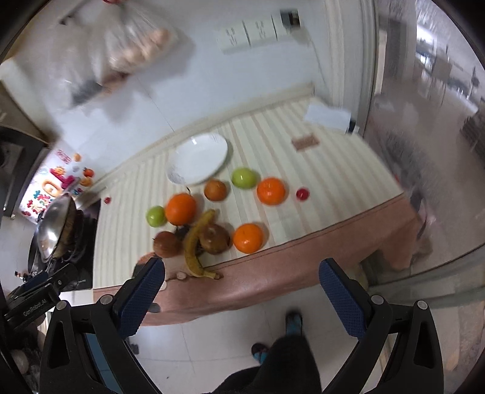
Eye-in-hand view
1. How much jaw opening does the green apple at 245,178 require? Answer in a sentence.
Width-wise, the green apple at 245,178 comes in at 6.0 cm.
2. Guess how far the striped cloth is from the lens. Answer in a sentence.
The estimated depth of the striped cloth from the camera is 38.7 cm.
